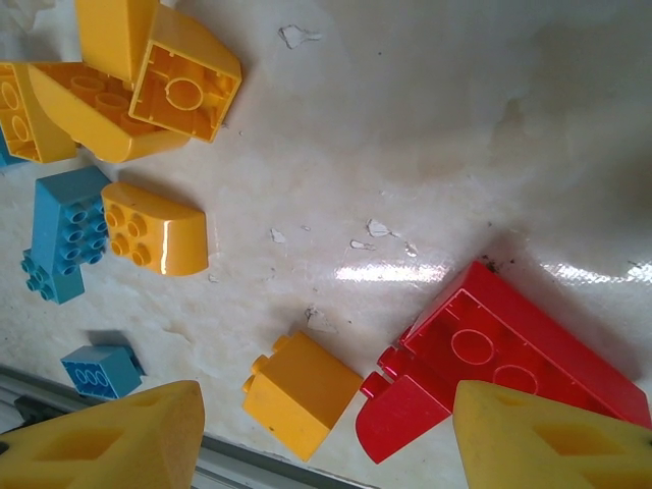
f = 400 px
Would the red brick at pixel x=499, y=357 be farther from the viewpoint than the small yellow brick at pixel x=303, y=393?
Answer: no
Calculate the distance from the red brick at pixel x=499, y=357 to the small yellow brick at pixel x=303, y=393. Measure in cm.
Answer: 8.2 centimetres
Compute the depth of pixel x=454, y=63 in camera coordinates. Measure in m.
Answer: 0.114 metres
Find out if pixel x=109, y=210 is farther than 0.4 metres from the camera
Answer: no
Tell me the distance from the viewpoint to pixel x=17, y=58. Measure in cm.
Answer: 22.0 centimetres
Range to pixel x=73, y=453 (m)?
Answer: 0.070 metres
